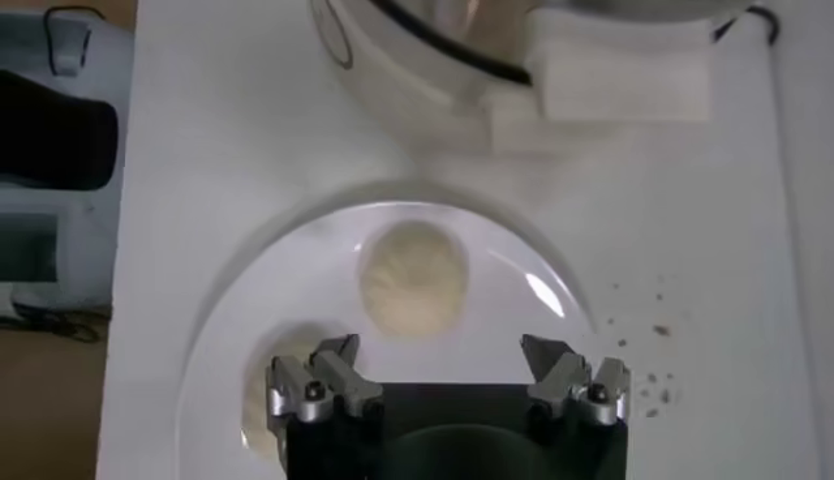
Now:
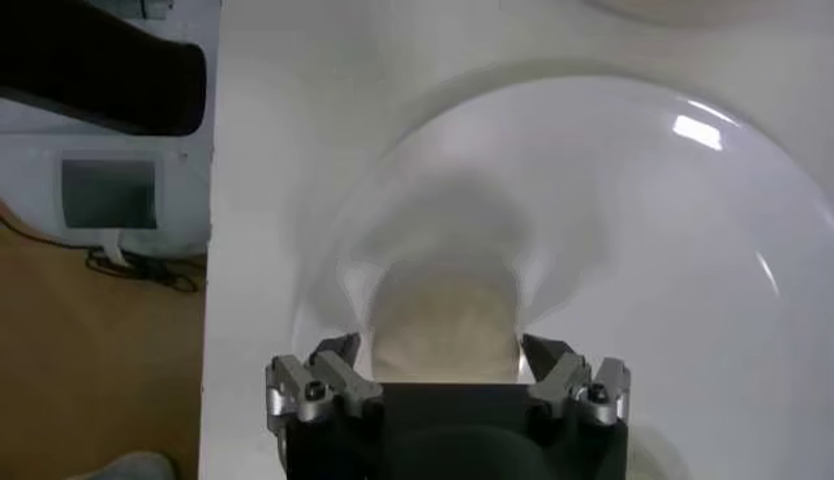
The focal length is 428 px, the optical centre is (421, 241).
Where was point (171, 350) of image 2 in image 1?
[65, 404]
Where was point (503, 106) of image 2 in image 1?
[342, 222]
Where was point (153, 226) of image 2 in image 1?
[52, 279]
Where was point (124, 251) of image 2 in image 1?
[17, 304]
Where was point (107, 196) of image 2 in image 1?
[0, 248]
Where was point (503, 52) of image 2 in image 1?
[351, 176]
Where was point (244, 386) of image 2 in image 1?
[133, 442]
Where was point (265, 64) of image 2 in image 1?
[162, 180]
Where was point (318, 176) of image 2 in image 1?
[203, 269]
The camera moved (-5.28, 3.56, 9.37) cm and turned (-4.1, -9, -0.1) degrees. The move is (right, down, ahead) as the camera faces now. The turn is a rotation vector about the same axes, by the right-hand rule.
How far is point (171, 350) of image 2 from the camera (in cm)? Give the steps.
Match in image 1: (65, 404)
Lens distortion: small
With the camera's turn undone = (65, 404) rotated by (4.1, 9, 0.1) degrees = (172, 354)
Shift in y = 354 - 350 = 4 px, too small to triangulate
Estimated depth: about 98.0 cm
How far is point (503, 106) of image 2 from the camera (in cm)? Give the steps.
Match in image 1: (342, 222)
Lens distortion: small
With the camera's turn undone = (342, 222) rotated by (4.1, 9, 0.1) degrees = (410, 192)
Shift in x = 410 - 503 = -93 px
Pixels from centre = 410 - 421 = -11 px
Depth = (focal length * move right - pixels from centre * move ahead) / shift = (428 * (-5.28) - (-11) * 9.37) / (-93) = (-2259.84 - (-103.07)) / (-93) = -2156.77 / (-93) = 23.2 cm
